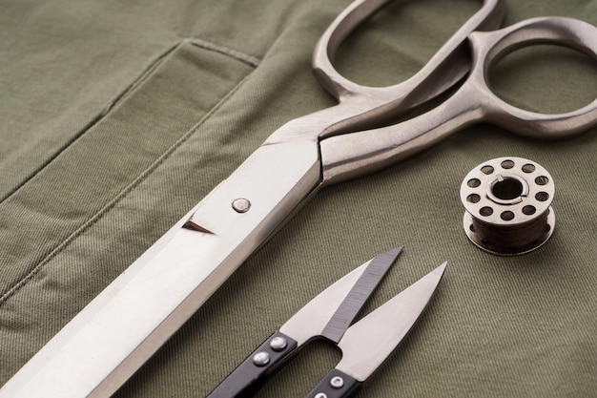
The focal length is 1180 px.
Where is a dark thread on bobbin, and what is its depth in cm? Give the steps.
Position in the image: (511, 235)
Endpoints: (473, 238), (549, 232)
Apparent size = sqrt((549 - 473)^2 + (238 - 232)^2) = 76 px
Real size ≈ 1.7 cm
Distance = focal length * real size / apparent size = 1180 * 1.7 / 76 = 26.4 cm
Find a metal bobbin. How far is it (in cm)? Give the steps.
Position in the image: (508, 205)
Endpoints: (503, 157), (514, 254)
Apparent size = sqrt((514 - 503)^2 + (254 - 157)^2) = 98 px
Real size ≈ 2.1 cm
Distance = focal length * real size / apparent size = 1180 * 2.1 / 98 = 25.3 cm
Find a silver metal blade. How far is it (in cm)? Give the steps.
Position in the image: (339, 302)
Endpoints: (295, 339), (401, 250)
Apparent size = sqrt((401 - 295)^2 + (339 - 250)^2) = 138 px
Real size ≈ 2.9 cm
Distance = focal length * real size / apparent size = 1180 * 2.9 / 138 = 24.8 cm
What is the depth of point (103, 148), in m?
0.286
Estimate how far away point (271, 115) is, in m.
0.295
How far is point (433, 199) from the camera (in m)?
0.273
